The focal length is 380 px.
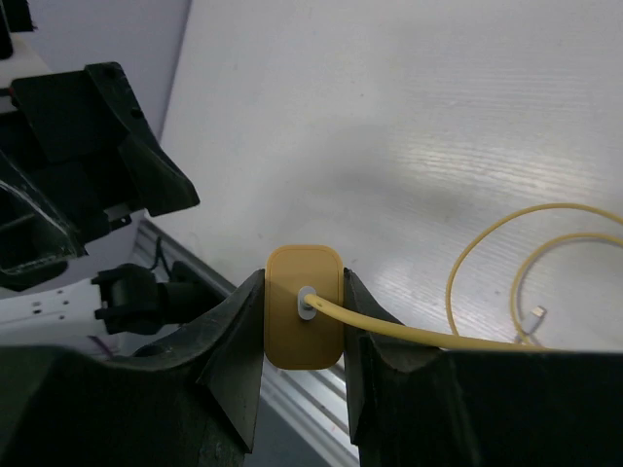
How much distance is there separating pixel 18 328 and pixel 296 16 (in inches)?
20.28

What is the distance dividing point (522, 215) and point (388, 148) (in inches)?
5.73

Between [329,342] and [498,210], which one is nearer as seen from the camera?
[329,342]

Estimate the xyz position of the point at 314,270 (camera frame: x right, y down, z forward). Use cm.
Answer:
(-0.2, 1.4, 13.3)

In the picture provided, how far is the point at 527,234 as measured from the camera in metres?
0.291

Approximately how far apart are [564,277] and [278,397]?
10.65 inches

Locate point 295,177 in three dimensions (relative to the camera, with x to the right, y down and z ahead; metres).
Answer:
(-0.030, -0.068, 0.480)

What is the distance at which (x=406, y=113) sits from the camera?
0.376 meters

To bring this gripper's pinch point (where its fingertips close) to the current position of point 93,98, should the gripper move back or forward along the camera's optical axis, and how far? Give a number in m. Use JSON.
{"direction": "forward", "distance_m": 0.090}

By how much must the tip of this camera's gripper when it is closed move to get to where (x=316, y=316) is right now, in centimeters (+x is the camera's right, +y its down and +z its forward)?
(0.5, 0.3, -5.2)

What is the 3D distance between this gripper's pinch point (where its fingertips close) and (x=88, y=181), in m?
0.173

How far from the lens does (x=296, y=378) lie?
4.3 cm

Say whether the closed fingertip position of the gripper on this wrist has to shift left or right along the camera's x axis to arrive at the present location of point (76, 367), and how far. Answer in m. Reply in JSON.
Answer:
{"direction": "left", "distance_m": 0.017}

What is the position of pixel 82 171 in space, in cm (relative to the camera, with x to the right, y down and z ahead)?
(-14.8, -3.7, 23.6)

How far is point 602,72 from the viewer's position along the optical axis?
0.874 feet

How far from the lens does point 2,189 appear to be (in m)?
0.195

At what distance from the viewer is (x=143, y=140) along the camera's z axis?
0.719 ft

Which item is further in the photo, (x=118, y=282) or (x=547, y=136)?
(x=118, y=282)

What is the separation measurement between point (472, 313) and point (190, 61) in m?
0.666

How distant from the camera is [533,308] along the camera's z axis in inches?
11.15

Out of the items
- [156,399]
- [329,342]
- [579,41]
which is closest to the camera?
[156,399]

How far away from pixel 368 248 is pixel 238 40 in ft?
1.394

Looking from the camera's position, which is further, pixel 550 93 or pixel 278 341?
pixel 550 93

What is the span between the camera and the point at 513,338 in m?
0.291

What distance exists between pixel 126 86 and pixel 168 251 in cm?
49.5

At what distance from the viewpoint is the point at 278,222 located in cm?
49.5

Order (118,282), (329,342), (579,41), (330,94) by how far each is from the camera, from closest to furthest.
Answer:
(329,342) → (579,41) → (330,94) → (118,282)
